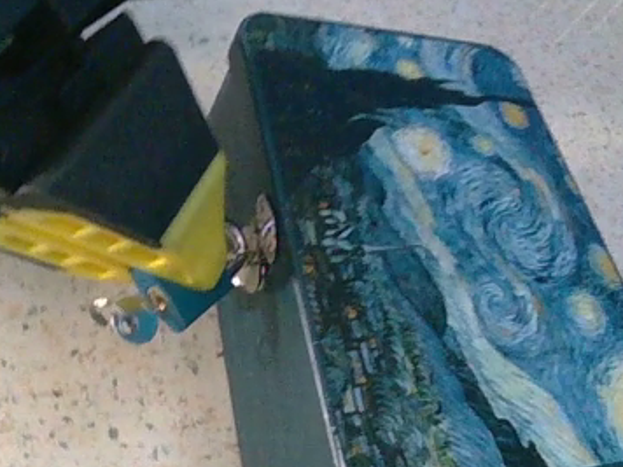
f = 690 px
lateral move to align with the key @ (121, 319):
left by 4.6 cm
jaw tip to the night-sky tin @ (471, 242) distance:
15.0 cm
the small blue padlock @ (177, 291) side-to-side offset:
left by 3.2 cm
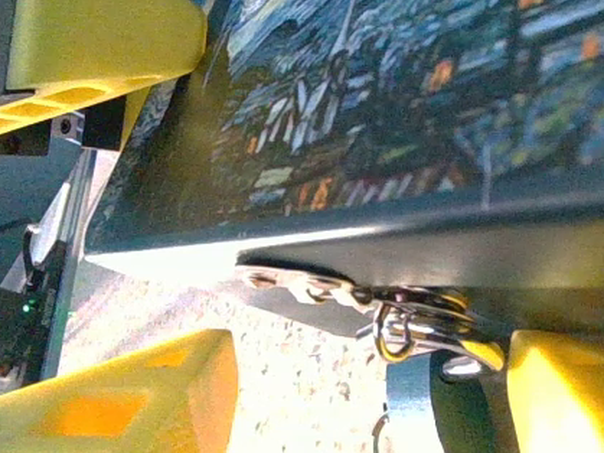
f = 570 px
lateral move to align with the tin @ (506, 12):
right by 1.1 cm
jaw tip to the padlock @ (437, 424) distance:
2.4 cm
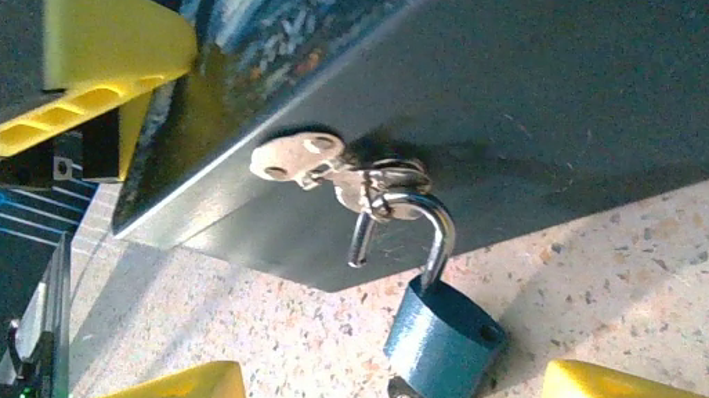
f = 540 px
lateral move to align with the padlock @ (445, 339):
right by 1.2 cm
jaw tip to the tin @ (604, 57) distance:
6.3 cm
